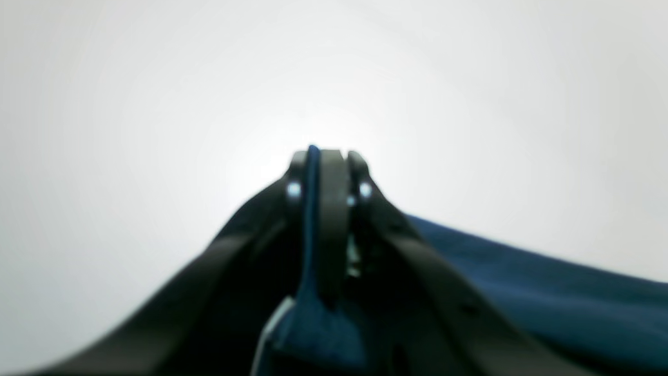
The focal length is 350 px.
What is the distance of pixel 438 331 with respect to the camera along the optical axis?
61 mm

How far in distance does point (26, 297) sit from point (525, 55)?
0.941 feet

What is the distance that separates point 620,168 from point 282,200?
0.656 ft

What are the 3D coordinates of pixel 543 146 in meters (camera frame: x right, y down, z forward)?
(0.115, -0.023, 0.197)

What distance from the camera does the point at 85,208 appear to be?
0.492 feet

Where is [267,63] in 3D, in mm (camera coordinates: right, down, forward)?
(-38, -70, 196)

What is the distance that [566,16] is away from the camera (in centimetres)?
24.1

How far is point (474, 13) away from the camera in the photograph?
233 millimetres

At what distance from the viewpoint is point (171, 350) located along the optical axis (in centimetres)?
4.9

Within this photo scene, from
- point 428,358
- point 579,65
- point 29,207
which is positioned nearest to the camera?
point 428,358

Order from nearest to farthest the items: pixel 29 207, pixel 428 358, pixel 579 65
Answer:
pixel 428 358, pixel 29 207, pixel 579 65

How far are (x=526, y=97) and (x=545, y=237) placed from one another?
8.5cm

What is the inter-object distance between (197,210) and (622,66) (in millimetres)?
269

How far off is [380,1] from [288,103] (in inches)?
3.99

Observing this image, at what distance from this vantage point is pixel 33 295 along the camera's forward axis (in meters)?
0.132

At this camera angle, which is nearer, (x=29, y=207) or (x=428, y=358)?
(x=428, y=358)

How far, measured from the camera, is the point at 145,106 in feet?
0.574

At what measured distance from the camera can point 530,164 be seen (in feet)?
0.627

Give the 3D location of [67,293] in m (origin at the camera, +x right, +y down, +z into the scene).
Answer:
(-0.107, 0.042, 0.134)

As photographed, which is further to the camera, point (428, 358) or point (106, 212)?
point (106, 212)

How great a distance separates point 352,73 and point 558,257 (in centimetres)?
14.2

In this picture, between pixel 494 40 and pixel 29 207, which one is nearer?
pixel 29 207

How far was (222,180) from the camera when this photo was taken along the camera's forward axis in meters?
0.164
